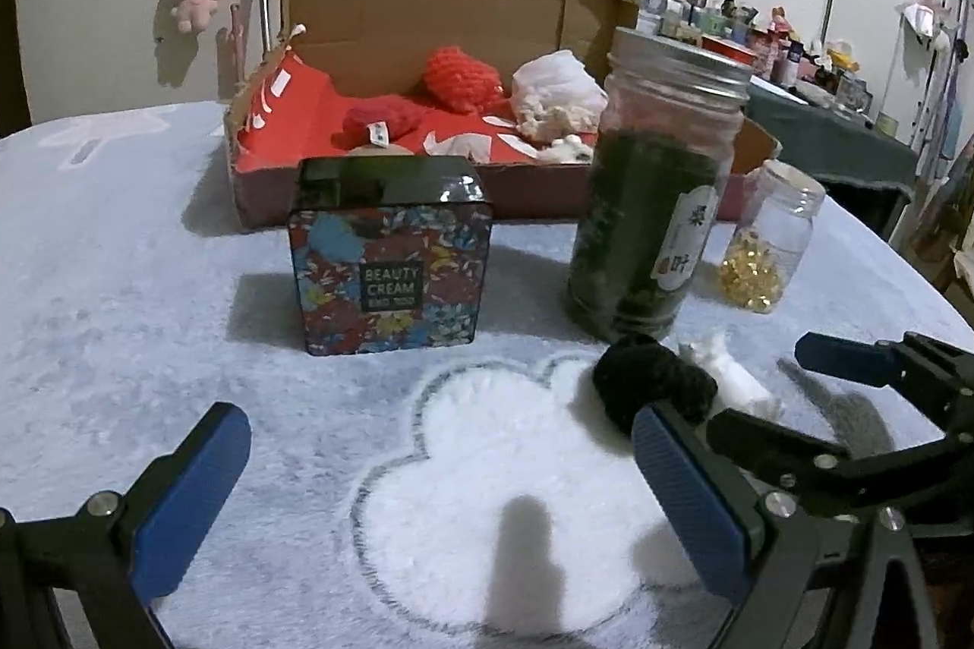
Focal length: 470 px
The width across the Beauty Cream tin works out to 7 centimetres.
Between the cardboard box and the Beauty Cream tin, the greater distance from the camera belongs to the cardboard box.
The real-world distance between the Beauty Cream tin located at column 390, row 263 and the fluffy pale-blue table cover located at column 60, row 278 is approximately 19 centimetres.
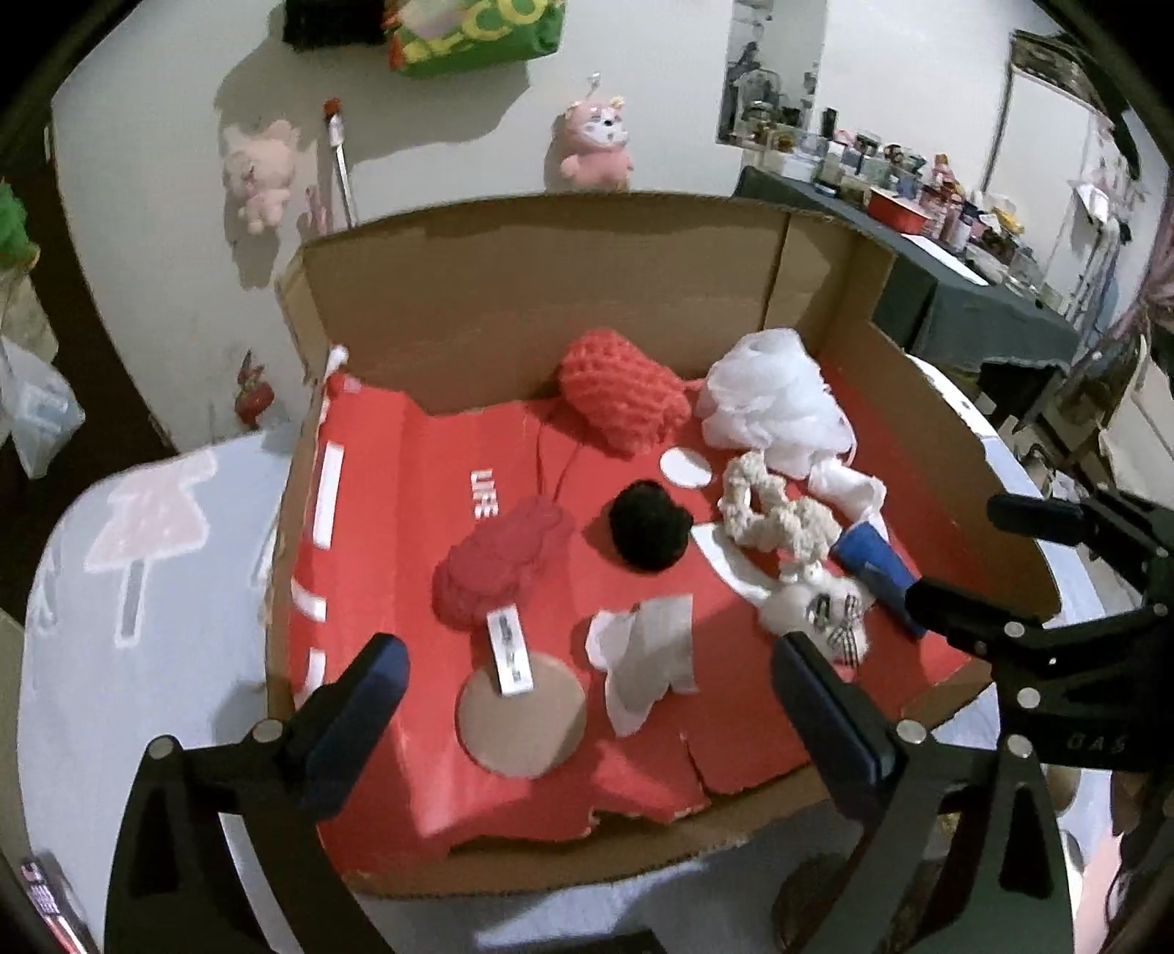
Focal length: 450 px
Between the shallow cardboard box and the checked bow, the greater distance from the camera belongs to the shallow cardboard box.
The real-world distance between the shallow cardboard box located at column 529, row 294 and the small tag located at column 510, row 653 is approximately 19 centimetres.
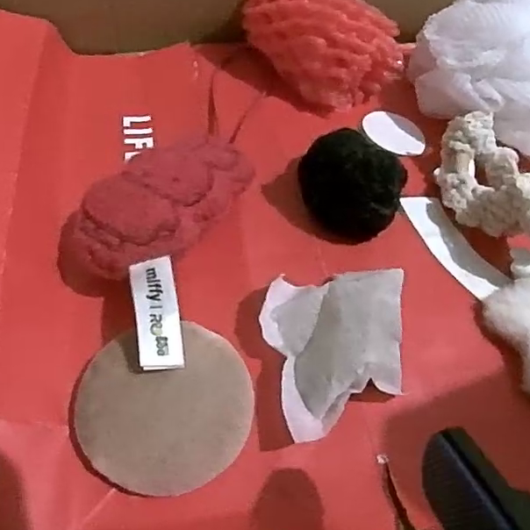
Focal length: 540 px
Between the black scrunchie and the flat brown disc, the greater distance from the camera belongs to the black scrunchie.
The real-world distance between the flat brown disc located at column 165, row 414 and the crumpled white pouch located at column 340, row 348 is approximately 6 centimetres.
